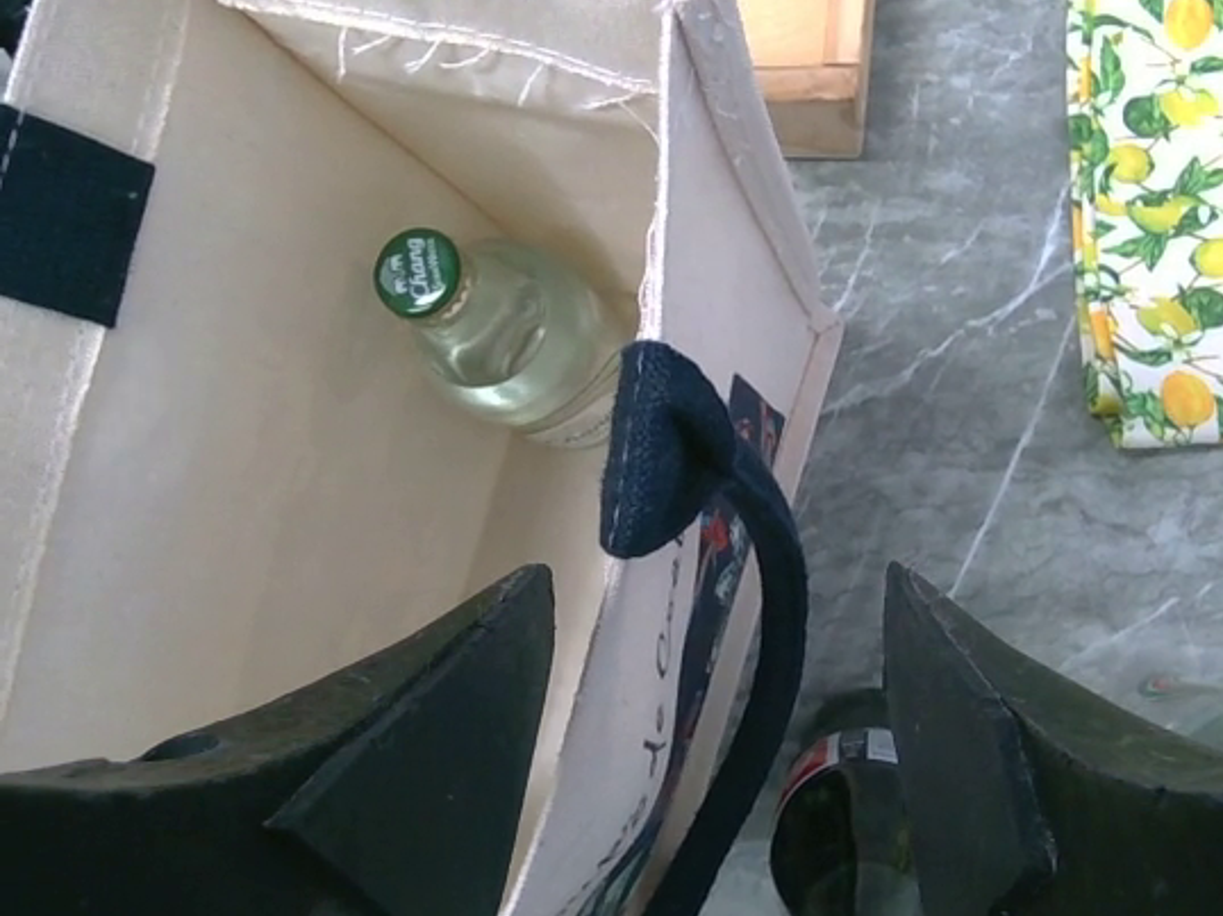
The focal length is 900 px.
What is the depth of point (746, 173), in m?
0.20
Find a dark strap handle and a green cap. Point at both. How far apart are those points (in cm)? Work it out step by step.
Dark strap handle: at (678, 455), depth ~ 14.2 cm
Green cap: at (417, 273), depth ~ 25.7 cm
Gap across the image ~ 10.0 cm
Depth gap = 25.7 - 14.2 = 11.5 cm
Straight-line distance = sqrt(gap across the image**2 + depth gap**2) = sqrt(10.0**2 + 11.5**2) = 15.2 cm
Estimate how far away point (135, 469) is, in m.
0.22
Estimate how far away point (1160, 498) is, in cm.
37.9
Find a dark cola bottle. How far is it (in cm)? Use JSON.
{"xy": [842, 858], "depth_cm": 20.4}
